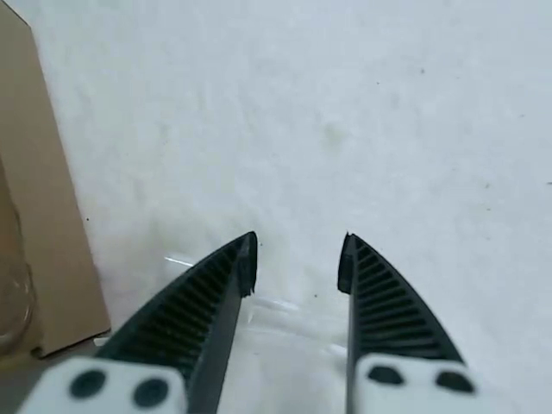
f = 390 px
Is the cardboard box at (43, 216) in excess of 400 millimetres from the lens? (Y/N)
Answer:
N.
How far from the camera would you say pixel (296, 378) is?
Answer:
About 173 millimetres.
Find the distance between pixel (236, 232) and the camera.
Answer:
About 185 millimetres.
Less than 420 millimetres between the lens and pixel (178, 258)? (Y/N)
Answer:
Y.
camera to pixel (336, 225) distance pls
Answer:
About 185 millimetres.
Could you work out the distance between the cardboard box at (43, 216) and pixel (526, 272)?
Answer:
About 211 millimetres.
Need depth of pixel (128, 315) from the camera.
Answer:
About 180 millimetres.
